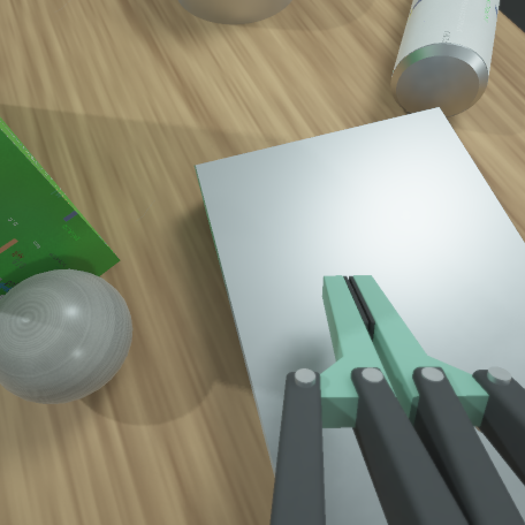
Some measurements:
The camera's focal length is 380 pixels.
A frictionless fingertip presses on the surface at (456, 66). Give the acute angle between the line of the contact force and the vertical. 90°
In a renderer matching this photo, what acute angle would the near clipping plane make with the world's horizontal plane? 22°
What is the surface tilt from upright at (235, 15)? 5°
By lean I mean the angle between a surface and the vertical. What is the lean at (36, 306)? 81°
